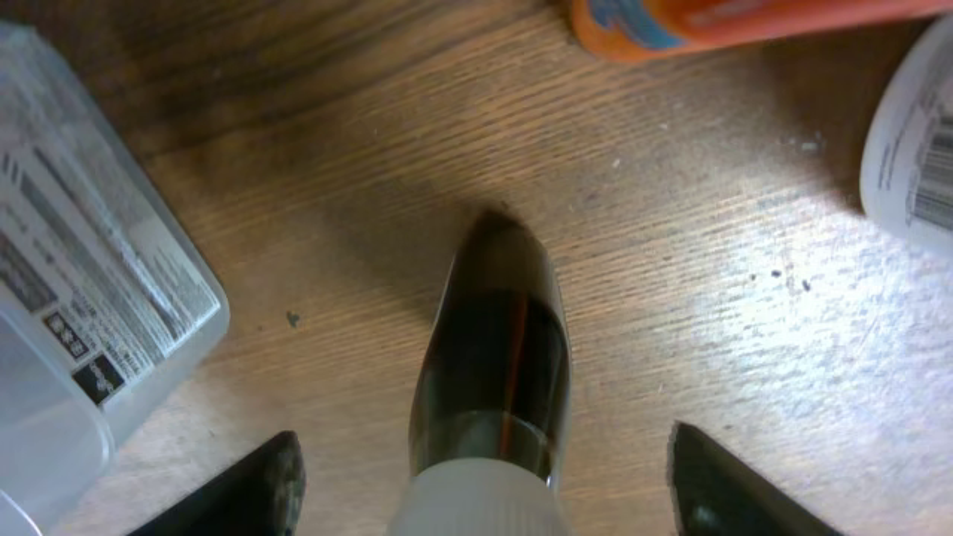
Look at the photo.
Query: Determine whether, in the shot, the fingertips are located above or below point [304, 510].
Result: In the shot, the fingertips are above point [304, 510].
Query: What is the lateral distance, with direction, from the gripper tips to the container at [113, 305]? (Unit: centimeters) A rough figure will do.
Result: From here, 9 centimeters left.
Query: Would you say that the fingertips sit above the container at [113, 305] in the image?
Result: No.
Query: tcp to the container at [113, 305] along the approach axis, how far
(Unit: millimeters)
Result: Close to 37 millimeters.
